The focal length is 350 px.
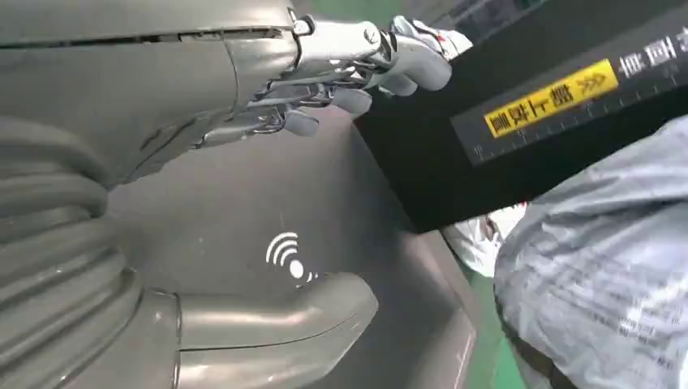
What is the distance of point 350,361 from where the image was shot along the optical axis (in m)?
0.243
